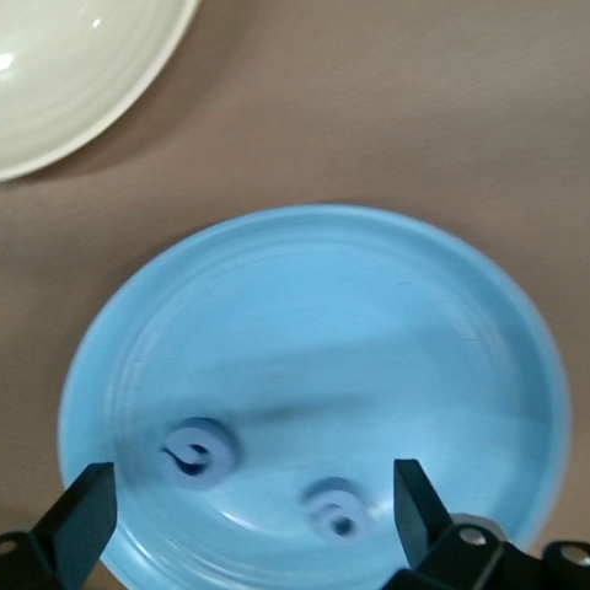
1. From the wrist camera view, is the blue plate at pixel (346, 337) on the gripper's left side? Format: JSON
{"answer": false}
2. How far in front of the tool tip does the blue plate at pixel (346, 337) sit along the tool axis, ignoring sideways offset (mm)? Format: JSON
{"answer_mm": 38}
